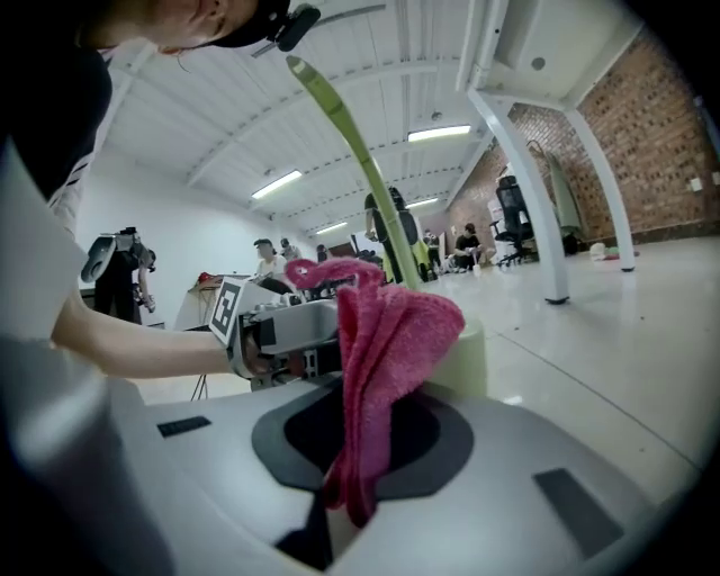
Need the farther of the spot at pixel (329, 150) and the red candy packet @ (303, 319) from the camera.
I don't see a red candy packet.

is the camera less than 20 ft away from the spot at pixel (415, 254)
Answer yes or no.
Yes

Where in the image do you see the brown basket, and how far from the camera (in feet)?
This photo doesn't show any brown basket.

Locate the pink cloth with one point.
(383, 338)

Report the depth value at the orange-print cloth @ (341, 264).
No orange-print cloth in view, so I can't say.

